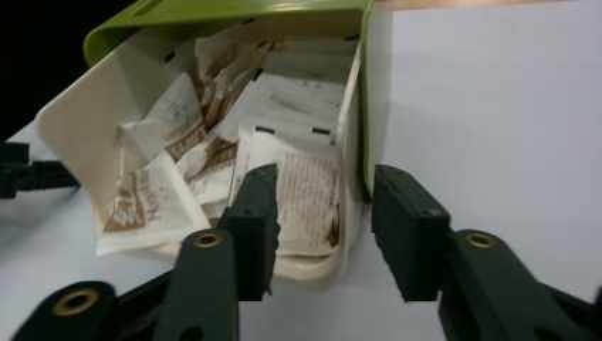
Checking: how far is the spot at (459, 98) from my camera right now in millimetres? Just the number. 260
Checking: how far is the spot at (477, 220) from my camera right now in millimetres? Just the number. 185
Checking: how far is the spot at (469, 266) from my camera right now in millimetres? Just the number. 62
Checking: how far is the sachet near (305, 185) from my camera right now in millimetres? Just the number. 155
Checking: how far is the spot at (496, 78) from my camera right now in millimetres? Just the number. 269
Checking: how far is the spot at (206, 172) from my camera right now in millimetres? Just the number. 178
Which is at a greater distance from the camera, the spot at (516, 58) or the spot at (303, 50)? spot at (516, 58)
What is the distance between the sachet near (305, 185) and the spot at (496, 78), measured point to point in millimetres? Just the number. 222
